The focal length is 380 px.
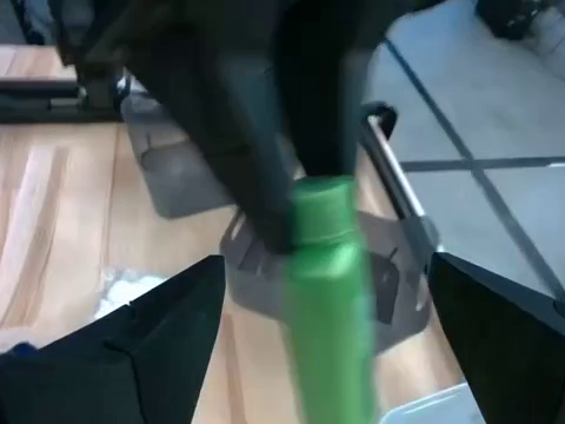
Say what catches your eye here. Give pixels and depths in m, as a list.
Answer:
- green bottle (331, 295): 0.107 m

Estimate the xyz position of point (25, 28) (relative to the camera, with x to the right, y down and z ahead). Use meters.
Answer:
(-0.886, -0.632, 1.347)

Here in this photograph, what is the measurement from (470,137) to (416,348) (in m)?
1.980

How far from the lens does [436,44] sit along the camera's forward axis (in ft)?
8.961

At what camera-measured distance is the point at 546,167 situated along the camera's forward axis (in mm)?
1987

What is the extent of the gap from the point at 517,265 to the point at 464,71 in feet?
5.100

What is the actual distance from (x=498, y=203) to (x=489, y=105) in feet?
2.811

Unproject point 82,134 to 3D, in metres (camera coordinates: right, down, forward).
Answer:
(-0.265, -0.103, 0.518)

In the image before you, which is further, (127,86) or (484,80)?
(484,80)

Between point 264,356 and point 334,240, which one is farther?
point 264,356

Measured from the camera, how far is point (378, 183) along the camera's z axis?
1.753 ft

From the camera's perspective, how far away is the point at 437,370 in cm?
38.0

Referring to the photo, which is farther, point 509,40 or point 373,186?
point 509,40

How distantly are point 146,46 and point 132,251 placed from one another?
0.354 m

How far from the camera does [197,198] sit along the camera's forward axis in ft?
1.438

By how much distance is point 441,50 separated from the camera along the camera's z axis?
8.822 ft

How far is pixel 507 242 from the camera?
1621mm

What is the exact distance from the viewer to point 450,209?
169.9cm
